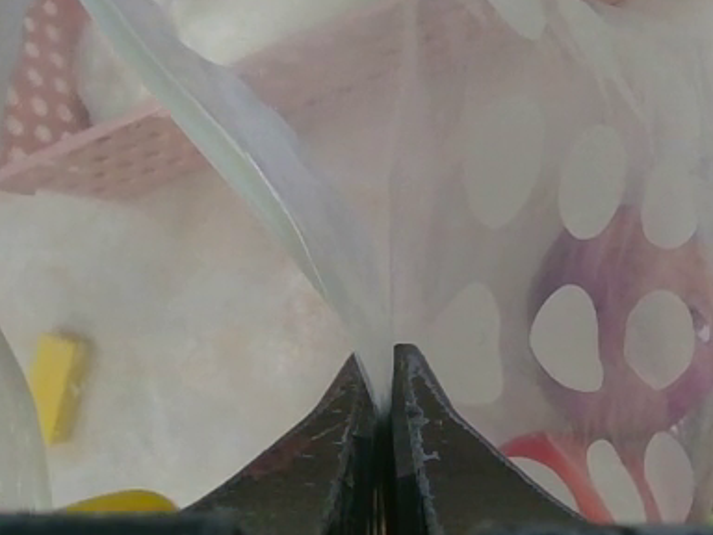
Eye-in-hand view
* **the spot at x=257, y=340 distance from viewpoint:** 37.0 cm
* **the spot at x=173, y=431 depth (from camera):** 38.4 cm
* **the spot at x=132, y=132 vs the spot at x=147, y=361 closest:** the spot at x=132, y=132
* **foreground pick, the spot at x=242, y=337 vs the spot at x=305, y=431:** the spot at x=305, y=431
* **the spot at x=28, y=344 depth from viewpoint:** 42.9 cm
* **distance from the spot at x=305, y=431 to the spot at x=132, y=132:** 26.6 cm
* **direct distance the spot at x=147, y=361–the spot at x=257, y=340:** 6.2 cm
